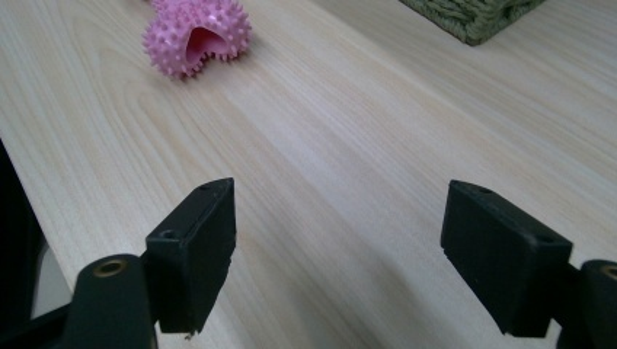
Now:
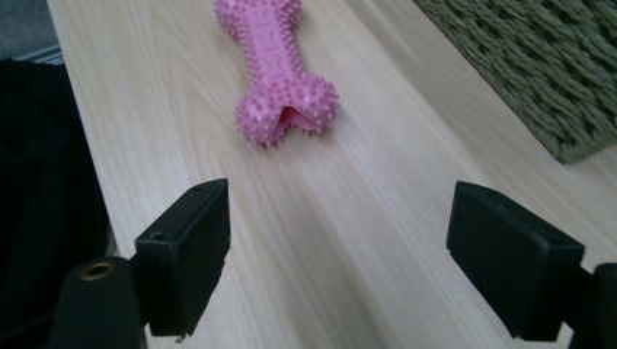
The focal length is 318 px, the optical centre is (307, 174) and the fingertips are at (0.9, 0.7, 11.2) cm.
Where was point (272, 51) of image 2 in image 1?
out of view
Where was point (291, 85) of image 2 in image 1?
[197, 7]
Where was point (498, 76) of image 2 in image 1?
out of view
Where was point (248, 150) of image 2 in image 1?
[167, 86]
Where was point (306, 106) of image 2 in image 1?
[213, 22]
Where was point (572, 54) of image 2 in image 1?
out of view
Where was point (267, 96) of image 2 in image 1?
[173, 19]
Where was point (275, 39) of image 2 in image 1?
out of view
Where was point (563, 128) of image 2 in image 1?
[461, 8]
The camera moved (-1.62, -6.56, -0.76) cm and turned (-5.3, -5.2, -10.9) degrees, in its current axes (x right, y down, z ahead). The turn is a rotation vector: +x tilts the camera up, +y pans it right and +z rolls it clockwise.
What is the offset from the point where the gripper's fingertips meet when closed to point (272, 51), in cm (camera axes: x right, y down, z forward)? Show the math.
Match in image 1: out of view, so can't triangulate
Estimated depth ≈ 18.4 cm
Right of the camera = (x - centre x) · depth / focal length = (272 - 307) · 18.4 / 318 = -2.0 cm
Down from the camera = (y - centre y) · depth / focal length = (51 - 174) · 18.4 / 318 = -7.1 cm
From the fingertips = (right, down, depth) - fingertips = (-2.0, -7.1, 18.4) - (0.9, 0.7, 11.2) = (-2.9, -7.8, 7.2) cm
If I closed now, would that point be between the fingertips? no
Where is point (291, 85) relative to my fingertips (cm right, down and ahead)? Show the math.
Match in image 1: (197, 7)
Lens distortion: small
With the camera's turn undone = (197, 7) rotated by (5.3, 5.2, 10.9) degrees = (260, -44)
Shift in y = -44 - 85 = -129 px
Pixels from centre = -44 - 174 = -218 px
Depth = (focal length · move down - pixels from centre · move ahead) / shift = (318 · (-6.56) - (-218) · (-0.76)) / (-129) = (-2086.08 - 165.68) / (-129) = -2251.76 / (-129) = 17.5 cm
Right of the camera = (x - centre x) · depth / focal length = (291 - 307) · 17.5 / 318 = -0.9 cm
Down from the camera = (y - centre y) · depth / focal length = (85 - 174) · 17.5 / 318 = -4.9 cm
From the fingertips = (right, down, depth) - fingertips = (-0.9, -4.9, 17.5) - (0.9, 0.7, 11.2) = (-1.8, -5.6, 6.3) cm
If I closed now, would that point be between the fingertips? no
